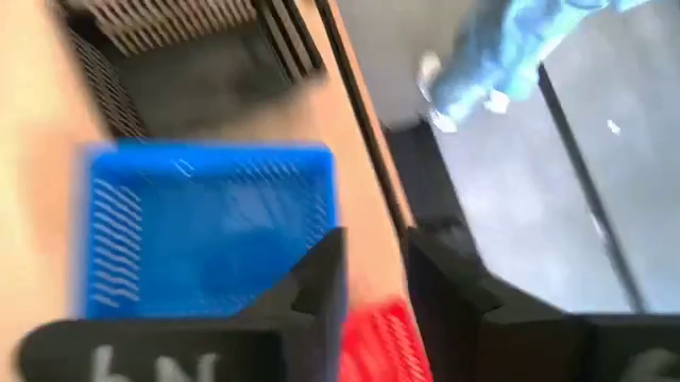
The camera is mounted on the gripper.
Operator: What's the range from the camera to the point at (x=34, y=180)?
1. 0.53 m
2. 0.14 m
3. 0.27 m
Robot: 3
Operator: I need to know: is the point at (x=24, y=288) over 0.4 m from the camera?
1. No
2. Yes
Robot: 1
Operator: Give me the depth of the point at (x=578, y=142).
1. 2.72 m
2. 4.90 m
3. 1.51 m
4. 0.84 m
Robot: 3
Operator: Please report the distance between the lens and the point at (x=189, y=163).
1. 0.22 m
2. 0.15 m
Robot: 1
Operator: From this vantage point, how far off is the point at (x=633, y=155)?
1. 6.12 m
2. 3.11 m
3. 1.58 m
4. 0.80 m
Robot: 3
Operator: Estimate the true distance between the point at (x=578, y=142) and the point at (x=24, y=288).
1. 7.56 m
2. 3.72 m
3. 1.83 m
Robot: 3
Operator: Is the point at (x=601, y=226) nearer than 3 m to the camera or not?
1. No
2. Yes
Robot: 2
